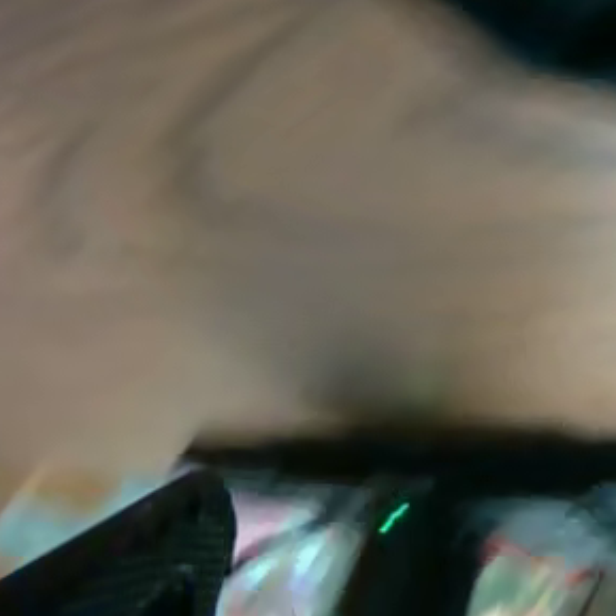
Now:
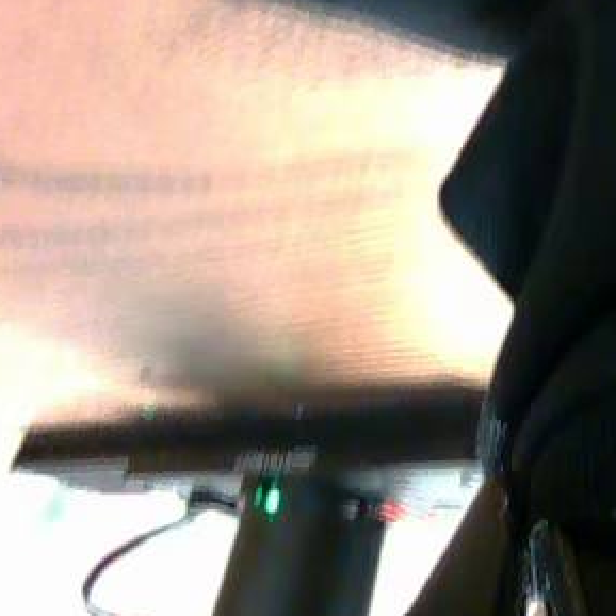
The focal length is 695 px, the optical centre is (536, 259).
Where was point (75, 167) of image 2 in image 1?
[300, 212]
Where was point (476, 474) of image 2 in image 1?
[574, 517]
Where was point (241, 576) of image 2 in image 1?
[357, 583]
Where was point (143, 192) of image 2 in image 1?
[344, 236]
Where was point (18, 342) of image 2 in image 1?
[212, 352]
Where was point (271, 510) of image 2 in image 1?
[385, 530]
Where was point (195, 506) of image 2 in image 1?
[328, 515]
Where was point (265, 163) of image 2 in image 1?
[441, 219]
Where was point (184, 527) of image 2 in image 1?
[311, 536]
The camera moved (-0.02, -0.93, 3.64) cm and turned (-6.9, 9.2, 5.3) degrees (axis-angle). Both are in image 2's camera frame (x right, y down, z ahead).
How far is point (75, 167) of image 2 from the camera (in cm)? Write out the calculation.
Same point in image 1: (300, 212)
Lens distortion: small
With the camera's turn undone = (300, 212) rotated by (6.9, -9.2, -5.3) degrees = (155, 150)
Parallax in x = 155 - 75 = 80 px
Pixels from centre = 155 - 536 = -381 px
Depth = (focal length × move right - pixels from centre × move ahead) / parallax = (695 × (-0.02) - (-381) × 3.64) / 80 = (-13.9 - (-1386.84)) / 80 = 1372.94 / 80 = 17.2 cm
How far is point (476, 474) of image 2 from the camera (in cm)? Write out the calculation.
Same point in image 1: (574, 517)
Lens distortion: small
With the camera's turn undone = (574, 517) rotated by (6.9, -9.2, -5.3) degrees = (482, 426)
Parallax in y = 426 - 474 = -48 px
Pixels from centre = 426 - 259 = 167 px
Depth = (focal length × move down - pixels from centre × move ahead) / parallax = (695 × (-0.93) - 167 × 3.64) / (-48) = (-646.35 - 607.88) / (-48) = -1254.23 / (-48) = 26.1 cm
